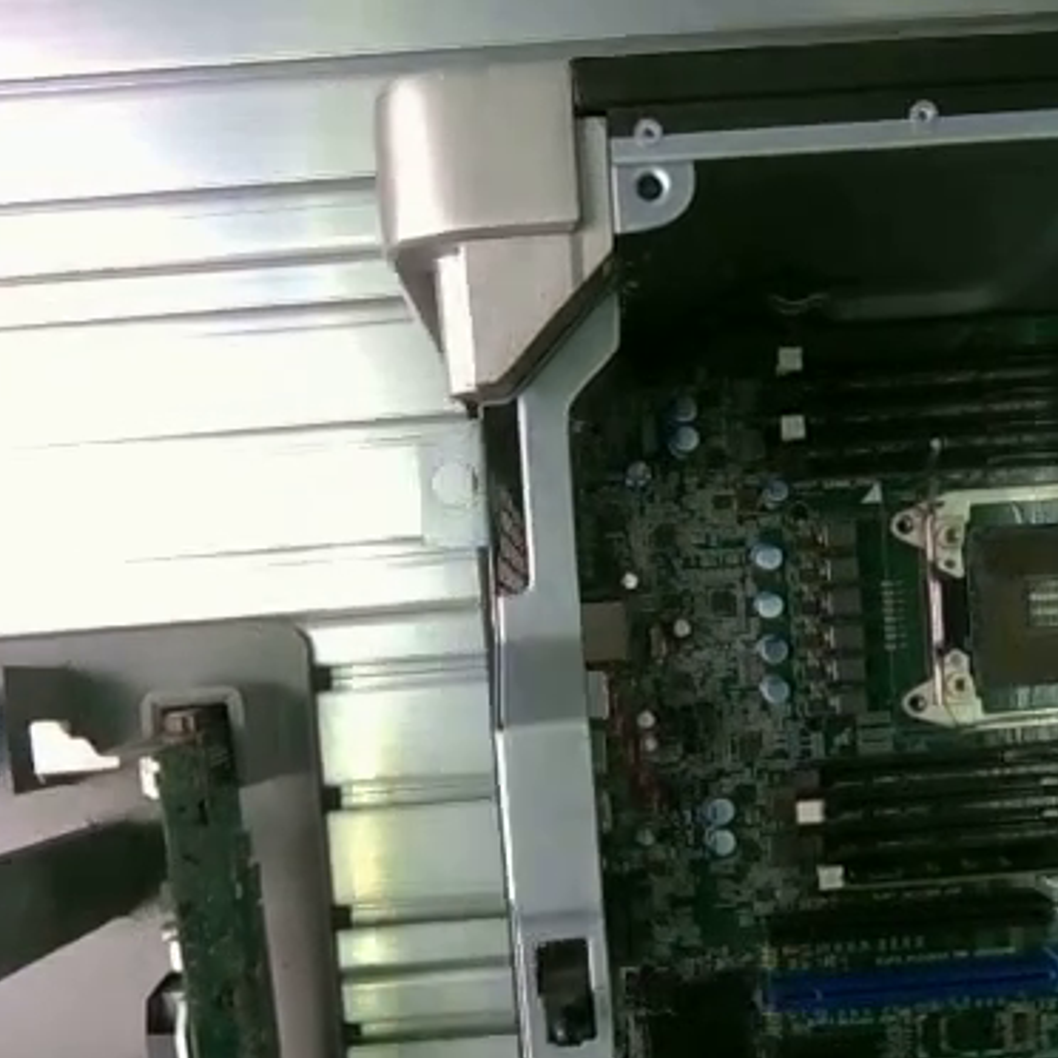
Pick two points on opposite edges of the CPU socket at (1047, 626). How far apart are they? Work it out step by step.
Physical size ≈ 7.1 cm
Edge pixels: (1038, 488), (1054, 715)
Size in the image = √((1054 - 1038)² + (715 - 488)²) = 228 px
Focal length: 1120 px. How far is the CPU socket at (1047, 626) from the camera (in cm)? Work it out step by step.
Distance = focal length · physical size / size in the image = 1120 · 7.1 / 228 = 34.9 cm
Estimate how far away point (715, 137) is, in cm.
20.0
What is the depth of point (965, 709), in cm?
35.1
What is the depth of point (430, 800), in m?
0.37
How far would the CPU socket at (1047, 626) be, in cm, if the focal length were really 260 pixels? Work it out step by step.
Distance = focal length · physical size / size in the image = 260 · 7.1 / 228 = 8.1 cm
